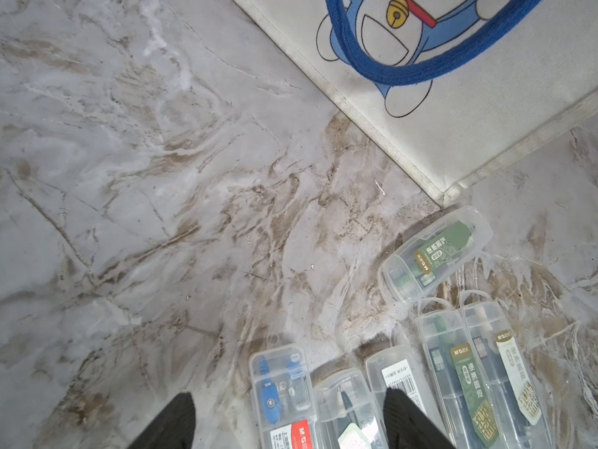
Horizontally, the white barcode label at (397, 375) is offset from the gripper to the right.
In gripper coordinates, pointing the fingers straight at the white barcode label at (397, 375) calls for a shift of 8.2cm right and 8.8cm down.
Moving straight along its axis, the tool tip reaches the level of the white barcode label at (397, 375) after 8.6cm.
